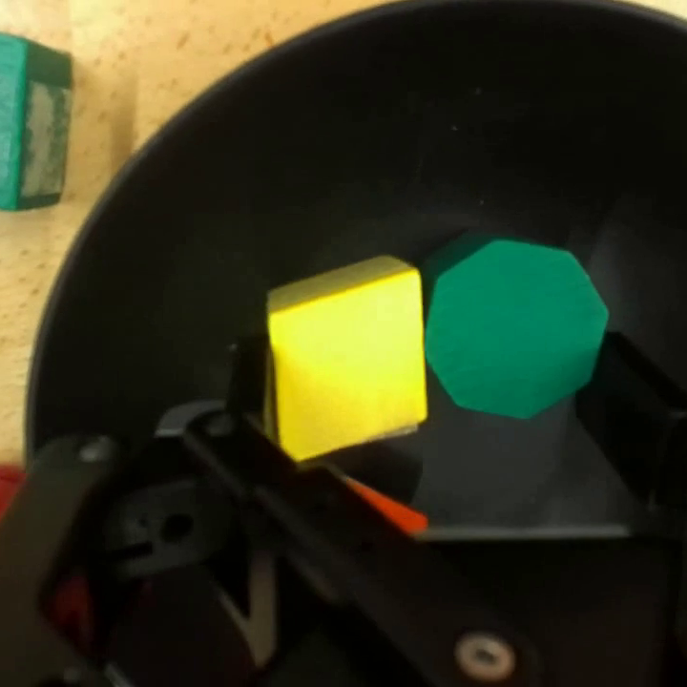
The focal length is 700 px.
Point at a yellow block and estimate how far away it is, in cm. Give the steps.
Location: (343, 313)
Edge pixels: (342, 268), (351, 444)
Size in pixels = √((351 - 342)² + (444 - 268)²) = 176 px
Actual size ≈ 4.1 cm
Distance from the camera = focal length × actual size / size in pixels = 700 × 4.1 / 176 = 16.3 cm
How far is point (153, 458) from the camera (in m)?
0.11
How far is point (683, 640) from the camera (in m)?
0.07
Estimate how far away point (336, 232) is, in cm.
18.0
